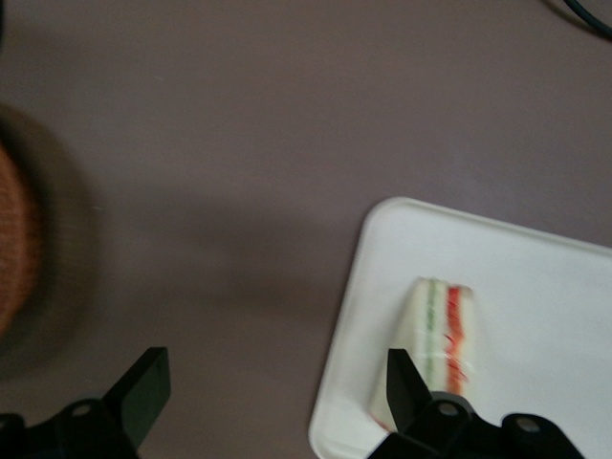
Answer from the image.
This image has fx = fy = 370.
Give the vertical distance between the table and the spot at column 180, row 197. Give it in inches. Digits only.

0.0

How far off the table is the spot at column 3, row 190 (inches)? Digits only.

2.2

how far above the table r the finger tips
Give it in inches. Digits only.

7.6

